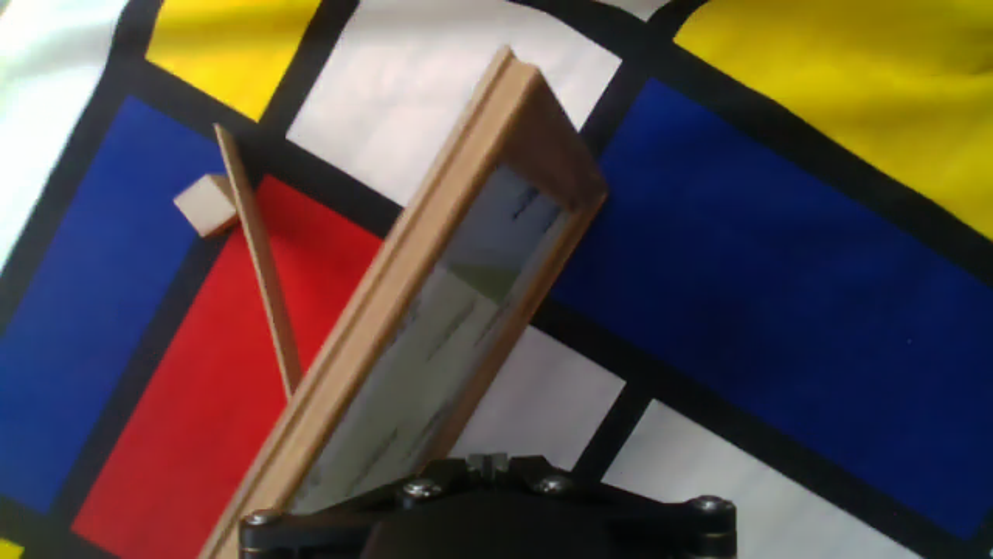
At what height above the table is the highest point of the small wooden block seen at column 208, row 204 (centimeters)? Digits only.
2.9

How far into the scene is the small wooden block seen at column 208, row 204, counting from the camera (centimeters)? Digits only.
44.5

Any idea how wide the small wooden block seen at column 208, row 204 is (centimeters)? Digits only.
3.1

